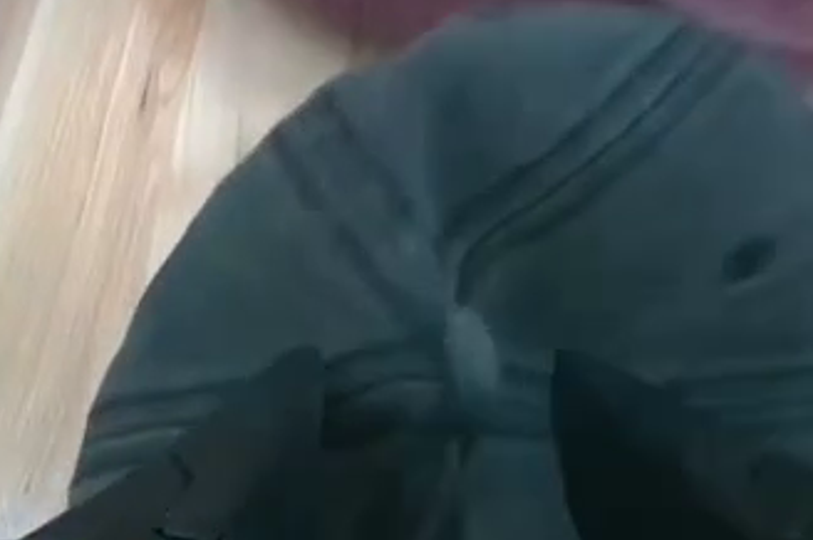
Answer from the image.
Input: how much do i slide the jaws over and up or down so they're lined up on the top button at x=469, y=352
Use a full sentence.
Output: For a straight-on approach to the top button at x=469, y=352, shift the end effector 0.4 cm to the right and 0.2 cm up.
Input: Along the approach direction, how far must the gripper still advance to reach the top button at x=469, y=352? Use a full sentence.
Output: Along the tool axis, the top button at x=469, y=352 sits beyond the tool tip by 0.7 cm.
